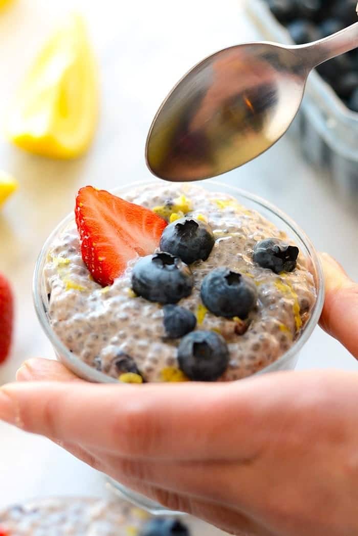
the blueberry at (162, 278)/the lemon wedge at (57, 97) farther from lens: lemon wedge
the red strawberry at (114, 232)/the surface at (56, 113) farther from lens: surface at (56, 113)
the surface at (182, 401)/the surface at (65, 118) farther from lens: surface at (65, 118)
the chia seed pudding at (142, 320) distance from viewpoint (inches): 10
